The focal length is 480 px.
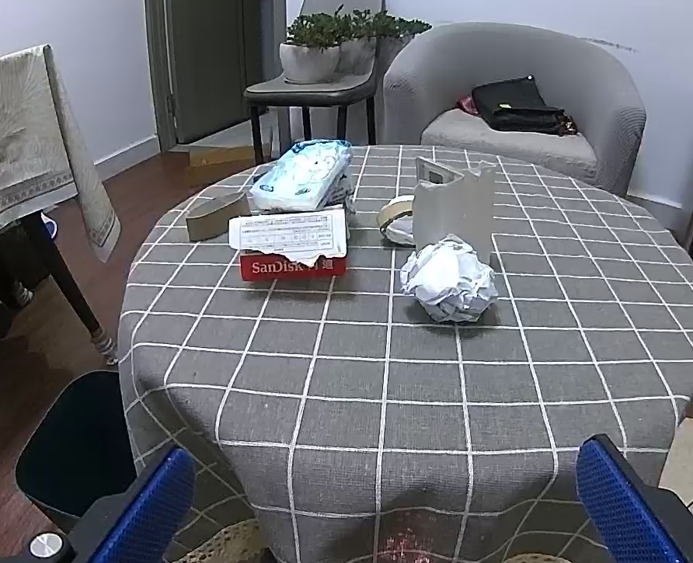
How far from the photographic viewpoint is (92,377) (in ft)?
1.945

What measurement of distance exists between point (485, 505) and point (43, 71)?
2.873 ft

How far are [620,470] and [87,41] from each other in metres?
2.501

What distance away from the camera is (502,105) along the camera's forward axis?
131.8 centimetres

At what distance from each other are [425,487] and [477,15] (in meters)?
1.791

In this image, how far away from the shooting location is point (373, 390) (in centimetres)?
24.1

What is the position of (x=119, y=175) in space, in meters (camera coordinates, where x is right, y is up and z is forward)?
(-1.179, 0.552, 2.231)

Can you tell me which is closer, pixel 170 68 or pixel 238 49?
pixel 170 68

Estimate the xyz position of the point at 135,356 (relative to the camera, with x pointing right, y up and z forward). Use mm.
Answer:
(-133, -46, 276)

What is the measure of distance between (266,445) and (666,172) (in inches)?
73.63

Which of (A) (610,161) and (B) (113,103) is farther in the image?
(B) (113,103)

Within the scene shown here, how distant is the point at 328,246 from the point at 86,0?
231.7 cm

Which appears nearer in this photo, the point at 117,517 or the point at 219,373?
the point at 117,517

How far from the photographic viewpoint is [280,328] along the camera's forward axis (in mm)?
289

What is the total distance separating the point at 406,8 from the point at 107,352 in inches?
62.15

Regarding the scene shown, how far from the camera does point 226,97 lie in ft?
9.149

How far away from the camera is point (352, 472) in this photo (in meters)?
0.199

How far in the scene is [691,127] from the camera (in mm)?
1372

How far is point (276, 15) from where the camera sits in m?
1.860

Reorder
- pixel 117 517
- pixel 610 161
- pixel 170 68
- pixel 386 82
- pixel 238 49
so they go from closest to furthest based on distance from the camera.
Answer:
pixel 117 517 → pixel 610 161 → pixel 386 82 → pixel 170 68 → pixel 238 49

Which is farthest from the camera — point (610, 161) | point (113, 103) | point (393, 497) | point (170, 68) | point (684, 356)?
point (170, 68)

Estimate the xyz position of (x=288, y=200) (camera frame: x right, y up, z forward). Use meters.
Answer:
(-0.040, 0.055, 0.323)

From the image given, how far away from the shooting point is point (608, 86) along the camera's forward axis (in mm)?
1082
